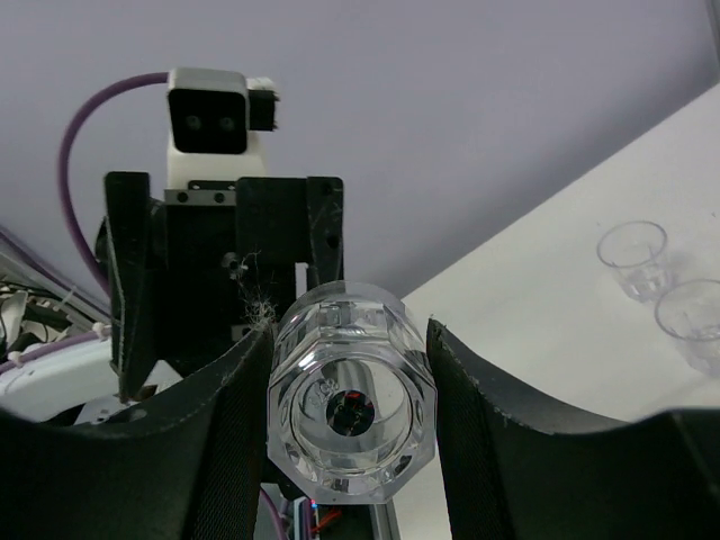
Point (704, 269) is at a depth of 45.3 centimeters.
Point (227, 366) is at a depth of 10.5 centimeters.
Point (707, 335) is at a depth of 40.8 centimeters.
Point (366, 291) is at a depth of 15.0 centimeters.
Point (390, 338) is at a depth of 12.5 centimeters.
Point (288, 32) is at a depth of 54.9 centimeters.
